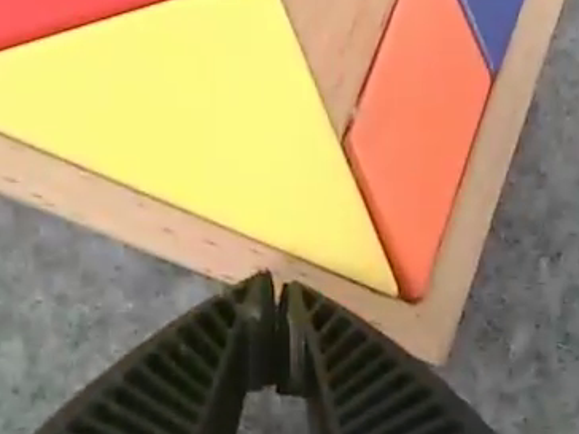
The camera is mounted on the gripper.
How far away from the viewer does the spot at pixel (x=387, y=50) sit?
Close to 14.9 cm.

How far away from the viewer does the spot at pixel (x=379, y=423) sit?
Close to 9.5 cm.

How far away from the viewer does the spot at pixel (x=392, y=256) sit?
Close to 14.6 cm.

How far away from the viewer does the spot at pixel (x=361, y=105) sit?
Close to 14.6 cm.

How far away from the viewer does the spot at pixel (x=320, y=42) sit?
Close to 14.5 cm.

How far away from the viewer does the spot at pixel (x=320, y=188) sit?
Close to 14.2 cm.

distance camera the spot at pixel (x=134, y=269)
Roughly 13.8 cm from the viewpoint.

